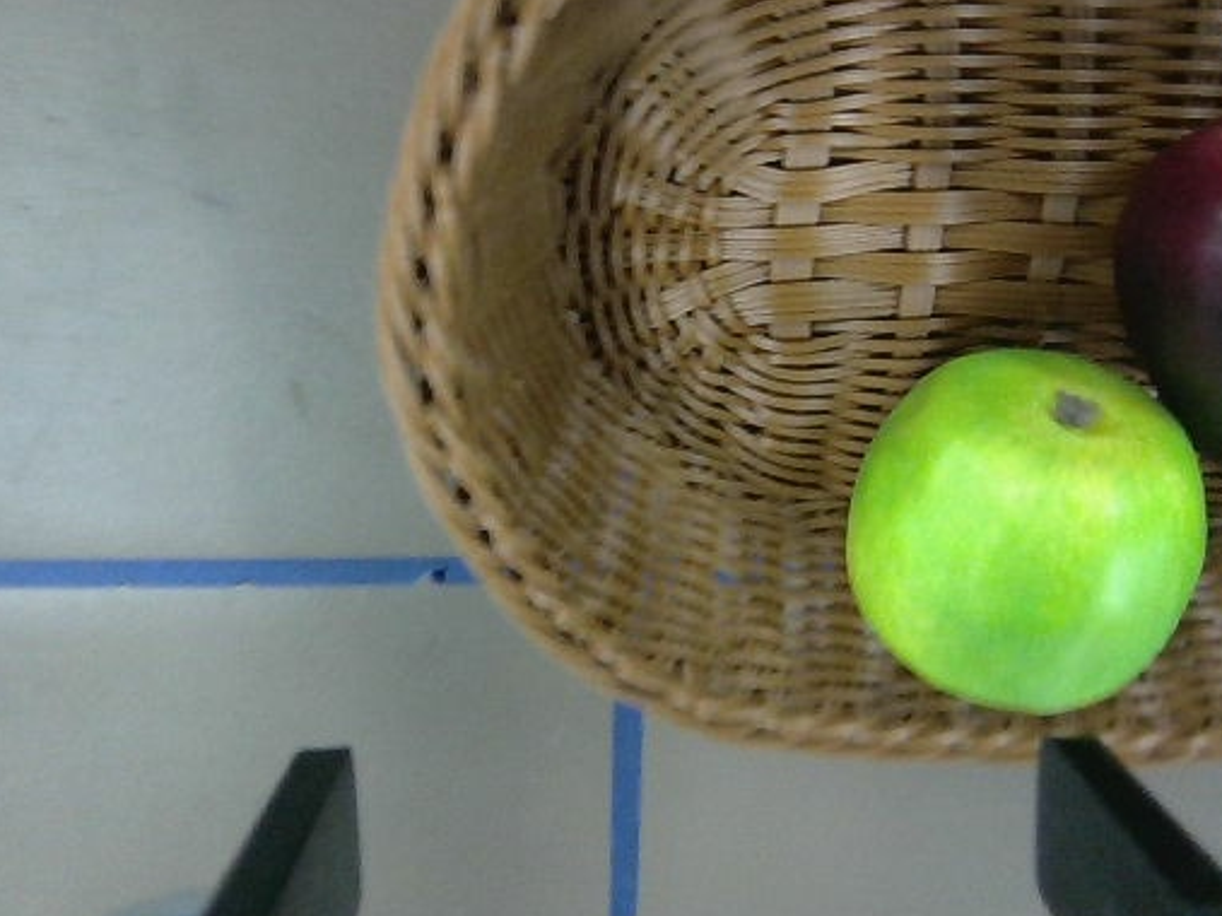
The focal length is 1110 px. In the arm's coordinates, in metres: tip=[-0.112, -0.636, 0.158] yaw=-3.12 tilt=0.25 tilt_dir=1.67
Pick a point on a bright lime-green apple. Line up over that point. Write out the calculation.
Bright lime-green apple: at (1027, 514)
Spot straight below the gripper: (642, 397)
Gap right in the picture ≈ 0.081 m
Gap up in the picture ≈ -0.005 m
Picture right, in the arm's axes = (cos(yaw), sin(yaw)) = (cos(-3.12), sin(-3.12)) = (-1.000, -0.022)
Picture up, in the arm's axes = (-sin(yaw), cos(yaw)) = (0.022, -1.000)
Move = gap right × picture right + gap up × picture up = 0.081 × (-1.000, -0.022) + (-0.005) × (0.022, -1.000) = (-0.081, 0.003) m
New position = tip + move = (-0.112, -0.636) + (-0.081, 0.003) = (-0.193, -0.633) m
Distance to move = √((-0.081)² + 0.003²) = 0.081 m
Lined up to begin with (within 0.02 m)? 0.081 ≥ 0.02, so no
